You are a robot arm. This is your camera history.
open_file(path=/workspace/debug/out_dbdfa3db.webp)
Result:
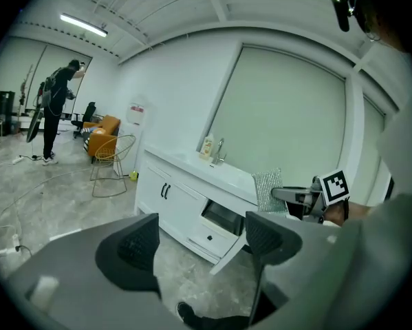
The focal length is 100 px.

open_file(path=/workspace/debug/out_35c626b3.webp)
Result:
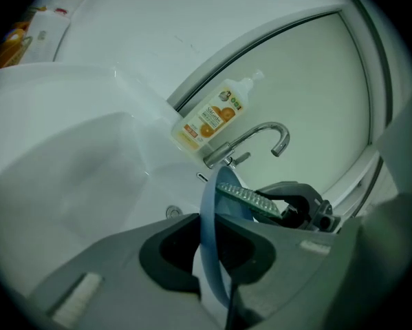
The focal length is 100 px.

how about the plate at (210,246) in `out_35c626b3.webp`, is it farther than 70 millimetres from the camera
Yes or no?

Yes.

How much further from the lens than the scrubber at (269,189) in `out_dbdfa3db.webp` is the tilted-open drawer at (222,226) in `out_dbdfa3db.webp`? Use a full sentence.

Along the optical axis, the tilted-open drawer at (222,226) in `out_dbdfa3db.webp` is offset behind the scrubber at (269,189) in `out_dbdfa3db.webp` by 384 millimetres.

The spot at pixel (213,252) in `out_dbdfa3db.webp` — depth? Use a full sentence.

By my estimate, the spot at pixel (213,252) in `out_dbdfa3db.webp` is 624 millimetres from the camera.

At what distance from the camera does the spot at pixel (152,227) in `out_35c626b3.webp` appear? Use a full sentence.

The camera depth at the spot at pixel (152,227) in `out_35c626b3.webp` is 64 millimetres.

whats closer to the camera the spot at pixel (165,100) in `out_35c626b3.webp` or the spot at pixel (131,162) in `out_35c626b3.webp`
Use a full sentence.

Looking at the spot at pixel (165,100) in `out_35c626b3.webp` and the spot at pixel (131,162) in `out_35c626b3.webp`, what sits nearer the lens is the spot at pixel (131,162) in `out_35c626b3.webp`.

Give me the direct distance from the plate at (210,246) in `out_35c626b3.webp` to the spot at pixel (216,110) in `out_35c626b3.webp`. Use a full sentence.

A string stretched from the plate at (210,246) in `out_35c626b3.webp` to the spot at pixel (216,110) in `out_35c626b3.webp` would measure 264 millimetres.

